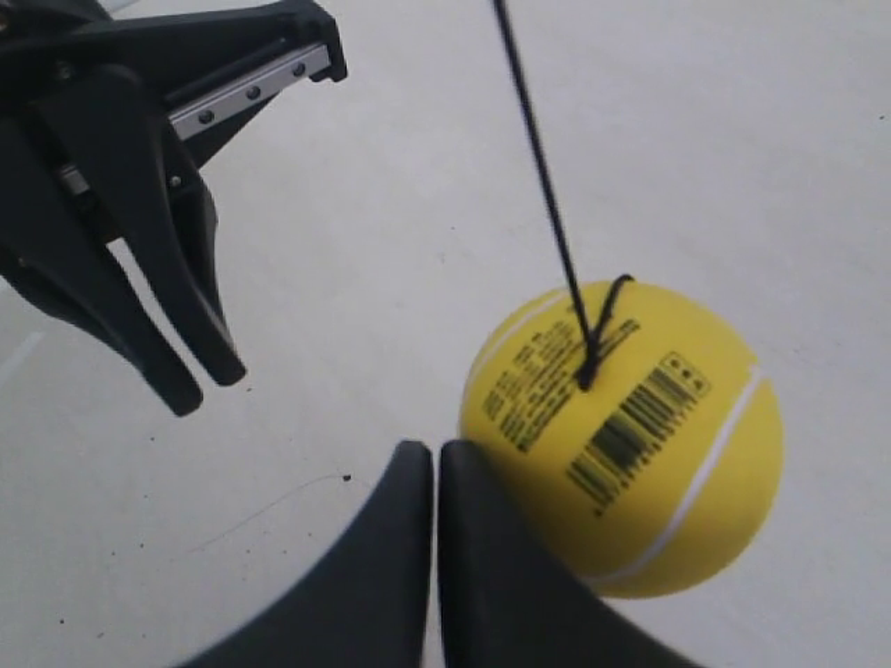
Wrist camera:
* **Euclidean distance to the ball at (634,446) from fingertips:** 36 millimetres
